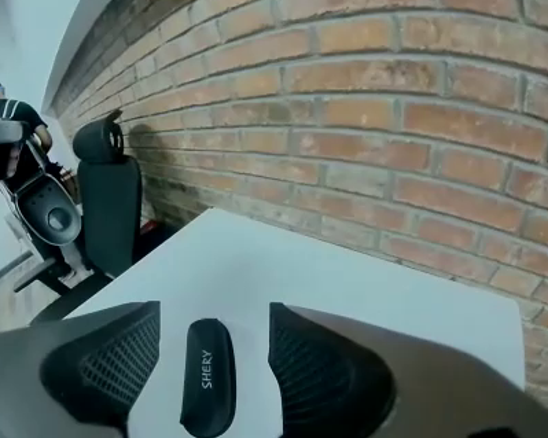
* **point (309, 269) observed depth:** 43cm
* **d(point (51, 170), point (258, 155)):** 124cm
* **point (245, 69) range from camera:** 34cm
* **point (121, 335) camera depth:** 5cm
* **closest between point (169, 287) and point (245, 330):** Point (245, 330)
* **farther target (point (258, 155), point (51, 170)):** Point (51, 170)
